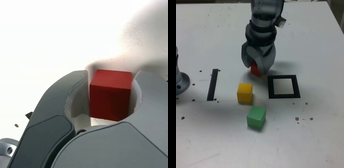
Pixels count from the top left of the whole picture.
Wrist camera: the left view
the red cube located at (110, 94) compared to the point at (1, 106), nearer: the red cube located at (110, 94)
farther from camera (the point at (142, 108) vs the point at (28, 19)): the point at (28, 19)
camera range to the point at (121, 105): 12.2 centimeters
straight-line distance the red cube located at (110, 94) to the point at (1, 106): 21.4 centimeters
Distance (the point at (28, 19), the point at (121, 105)): 14.0 centimeters
